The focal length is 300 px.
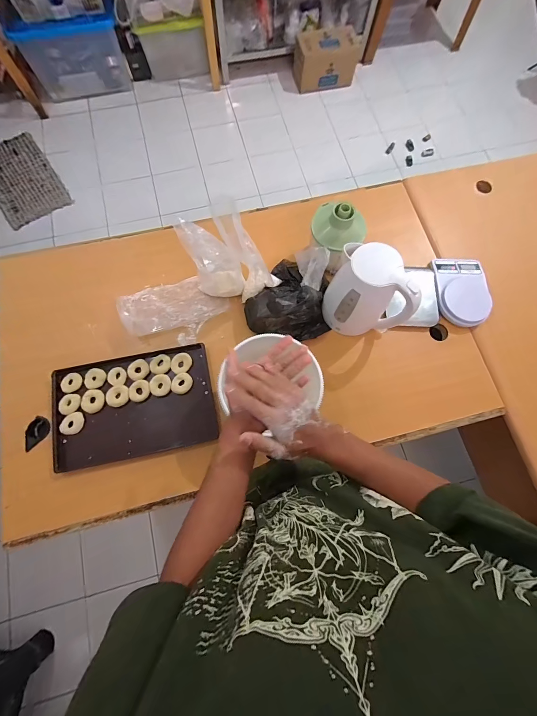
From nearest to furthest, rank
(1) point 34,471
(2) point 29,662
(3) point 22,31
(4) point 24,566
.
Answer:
(1) point 34,471 < (2) point 29,662 < (4) point 24,566 < (3) point 22,31

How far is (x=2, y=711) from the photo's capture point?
94.2 cm

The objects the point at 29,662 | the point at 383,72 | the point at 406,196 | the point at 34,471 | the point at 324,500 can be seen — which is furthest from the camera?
the point at 383,72

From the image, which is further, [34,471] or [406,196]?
[406,196]

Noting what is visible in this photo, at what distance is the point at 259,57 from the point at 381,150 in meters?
0.937

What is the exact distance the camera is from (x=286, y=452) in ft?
1.334

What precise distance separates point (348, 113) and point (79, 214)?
1730 millimetres

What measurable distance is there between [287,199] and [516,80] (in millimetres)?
1692

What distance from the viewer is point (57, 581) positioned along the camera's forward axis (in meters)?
1.198

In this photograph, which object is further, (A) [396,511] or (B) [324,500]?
(B) [324,500]

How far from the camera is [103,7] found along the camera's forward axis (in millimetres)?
1537

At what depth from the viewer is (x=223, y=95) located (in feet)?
6.117

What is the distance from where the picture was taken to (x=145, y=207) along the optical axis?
167.5 cm

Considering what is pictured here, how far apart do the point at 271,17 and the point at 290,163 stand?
76.3 centimetres

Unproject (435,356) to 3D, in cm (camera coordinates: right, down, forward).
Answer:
(44.8, -0.3, 79.9)

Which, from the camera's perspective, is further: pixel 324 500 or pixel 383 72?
pixel 383 72

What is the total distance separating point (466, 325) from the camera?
2.481 feet

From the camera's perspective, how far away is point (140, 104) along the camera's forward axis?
1.840 m

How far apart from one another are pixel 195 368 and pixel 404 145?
6.285 ft

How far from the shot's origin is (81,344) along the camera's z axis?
77.8 centimetres

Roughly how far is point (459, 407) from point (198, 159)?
1.859m

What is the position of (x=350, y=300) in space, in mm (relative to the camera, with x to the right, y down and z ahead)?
(179, -126, 648)

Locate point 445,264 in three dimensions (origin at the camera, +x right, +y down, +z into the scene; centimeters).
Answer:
(48.1, -25.3, 80.5)
